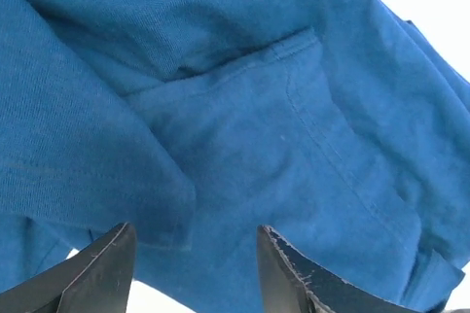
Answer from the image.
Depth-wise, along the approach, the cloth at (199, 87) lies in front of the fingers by 4.8 centimetres.
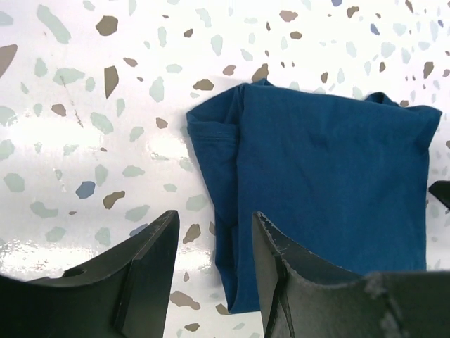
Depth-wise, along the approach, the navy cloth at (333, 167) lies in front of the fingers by 9.2 centimetres.
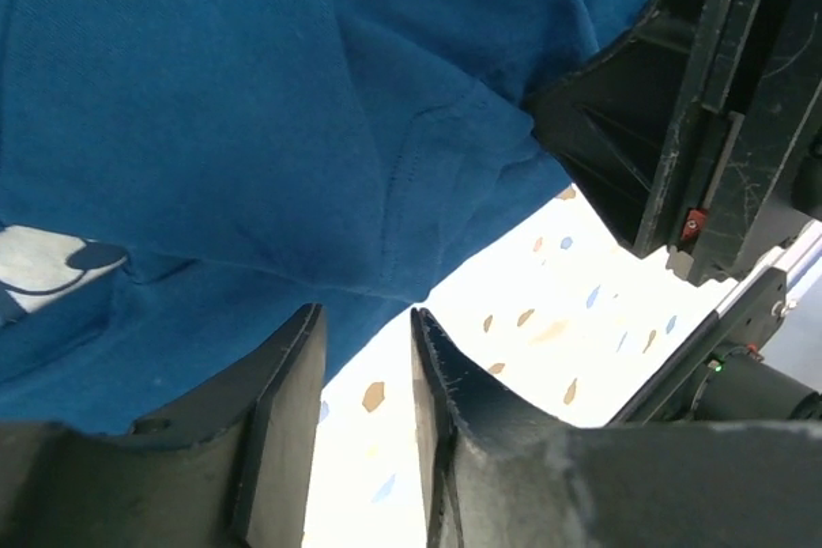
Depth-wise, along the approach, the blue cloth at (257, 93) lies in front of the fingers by 3.9 centimetres.
